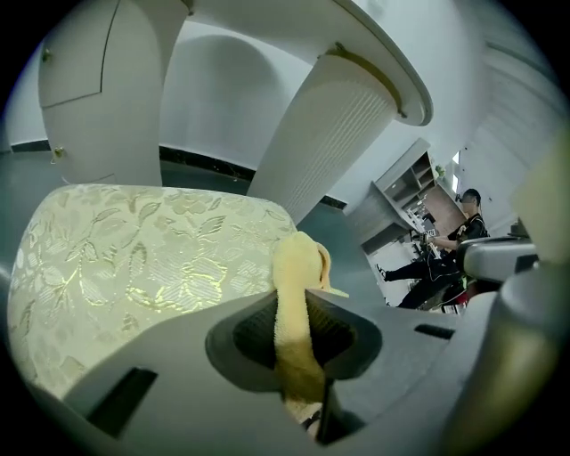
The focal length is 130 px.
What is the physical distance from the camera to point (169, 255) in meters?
0.08

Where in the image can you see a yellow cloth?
(297, 268)

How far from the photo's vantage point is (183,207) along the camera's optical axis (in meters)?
0.11

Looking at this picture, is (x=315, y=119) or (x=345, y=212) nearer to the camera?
(x=315, y=119)

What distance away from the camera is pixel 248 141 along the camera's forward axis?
2.194 ft

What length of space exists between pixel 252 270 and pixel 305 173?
338 mm

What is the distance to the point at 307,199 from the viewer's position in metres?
0.46

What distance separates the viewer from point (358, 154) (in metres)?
0.34

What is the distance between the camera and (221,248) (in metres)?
0.11

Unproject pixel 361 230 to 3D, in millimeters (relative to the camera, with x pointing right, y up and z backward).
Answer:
(742, -38, -1232)

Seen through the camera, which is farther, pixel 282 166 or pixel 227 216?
pixel 282 166

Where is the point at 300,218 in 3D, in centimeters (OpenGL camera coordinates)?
(6.2, 3.3, -57.3)

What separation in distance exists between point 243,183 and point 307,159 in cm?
60.6

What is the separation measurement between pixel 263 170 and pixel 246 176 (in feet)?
1.51

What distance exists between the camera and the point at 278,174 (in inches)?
15.99

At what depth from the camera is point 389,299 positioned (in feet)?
4.61

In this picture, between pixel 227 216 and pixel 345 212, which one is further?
pixel 345 212
